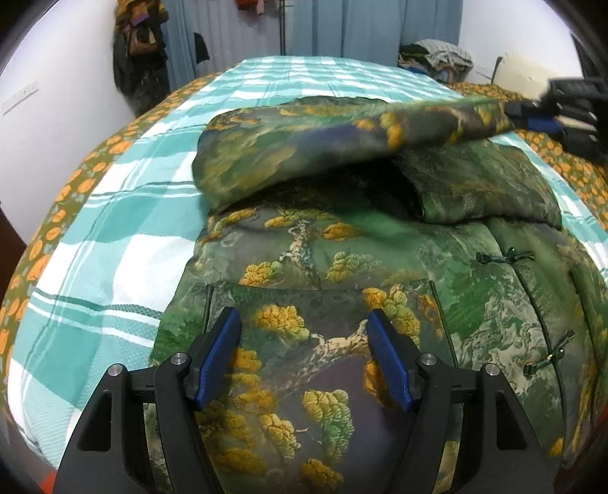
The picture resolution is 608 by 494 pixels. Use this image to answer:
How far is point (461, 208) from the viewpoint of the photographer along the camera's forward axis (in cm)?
17.6

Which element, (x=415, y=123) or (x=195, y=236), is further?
(x=195, y=236)

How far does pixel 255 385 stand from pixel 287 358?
20 mm

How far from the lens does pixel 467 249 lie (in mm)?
148

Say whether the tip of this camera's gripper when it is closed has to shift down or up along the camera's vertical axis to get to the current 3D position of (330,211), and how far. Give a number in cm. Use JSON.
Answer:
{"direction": "up", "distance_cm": 6.4}

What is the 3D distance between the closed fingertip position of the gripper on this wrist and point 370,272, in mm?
48

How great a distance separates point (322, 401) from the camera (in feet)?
0.291

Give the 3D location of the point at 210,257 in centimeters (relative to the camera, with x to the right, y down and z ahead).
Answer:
(-6.0, 0.4, 14.9)

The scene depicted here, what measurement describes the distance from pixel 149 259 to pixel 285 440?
0.171 metres

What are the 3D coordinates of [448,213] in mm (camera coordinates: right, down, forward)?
(131, -33, 175)

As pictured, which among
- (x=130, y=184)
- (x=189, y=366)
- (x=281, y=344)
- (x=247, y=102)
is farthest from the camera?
(x=247, y=102)

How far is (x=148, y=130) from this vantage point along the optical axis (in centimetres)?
39.2

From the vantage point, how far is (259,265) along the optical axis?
14.2 cm

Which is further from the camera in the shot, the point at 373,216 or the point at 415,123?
the point at 373,216

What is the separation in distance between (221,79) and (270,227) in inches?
35.15

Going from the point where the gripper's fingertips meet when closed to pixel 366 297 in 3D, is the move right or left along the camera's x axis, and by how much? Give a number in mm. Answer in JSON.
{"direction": "right", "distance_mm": 37}

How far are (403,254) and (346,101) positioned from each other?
0.324 meters

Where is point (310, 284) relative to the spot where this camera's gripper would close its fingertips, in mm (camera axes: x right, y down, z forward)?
(6, -16, 2)

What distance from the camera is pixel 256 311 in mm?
121

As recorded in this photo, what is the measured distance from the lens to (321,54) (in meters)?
1.845

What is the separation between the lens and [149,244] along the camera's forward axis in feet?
0.596

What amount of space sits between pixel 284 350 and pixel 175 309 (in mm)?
70

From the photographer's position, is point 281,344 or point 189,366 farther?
point 281,344

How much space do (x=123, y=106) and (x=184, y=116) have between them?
2.194 meters

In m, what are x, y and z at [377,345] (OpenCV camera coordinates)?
(0.035, 0.043, 0.095)

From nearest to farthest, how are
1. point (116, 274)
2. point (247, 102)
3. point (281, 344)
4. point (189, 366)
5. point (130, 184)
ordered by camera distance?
point (189, 366) < point (281, 344) < point (116, 274) < point (130, 184) < point (247, 102)

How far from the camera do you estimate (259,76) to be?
0.699 metres
